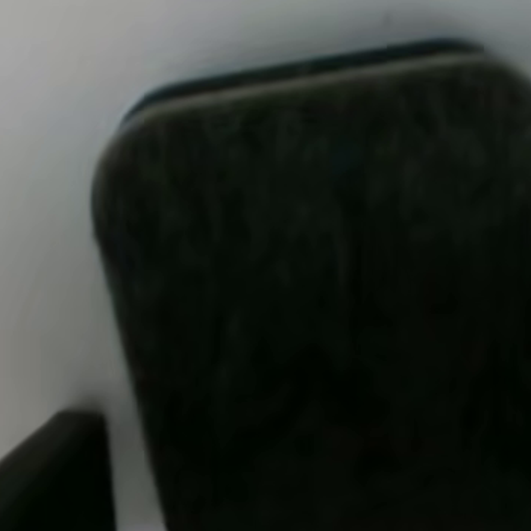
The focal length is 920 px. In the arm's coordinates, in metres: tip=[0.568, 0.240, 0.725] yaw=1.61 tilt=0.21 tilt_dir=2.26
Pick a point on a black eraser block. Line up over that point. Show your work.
Black eraser block: at (339, 329)
Spot straight below the gripper: (372, 437)
Gap right in the image ≈ -0.006 m
Gap up in the image ≈ 0.021 m
Image right, in the arm's axes = (cos(yaw), sin(yaw)) = (cos(1.61), sin(1.61)) = (-0.039, 0.999)
Image up, in the arm's axes = (-sin(yaw), cos(yaw)) = (-0.999, -0.039)
Move = gap right × image right + gap up × image up = -0.006 × (-0.039, 0.999) + 0.021 × (-0.999, -0.039) = (-0.021, -0.007) m
Target = tip + move = (0.568, 0.240) + (-0.021, -0.007) = (0.547, 0.233) m
Length of the move = √((-0.021)² + (-0.007)²) = 0.022 m
Lined up before the move (within 0.02 m)? 0.022 ≥ 0.02, so no
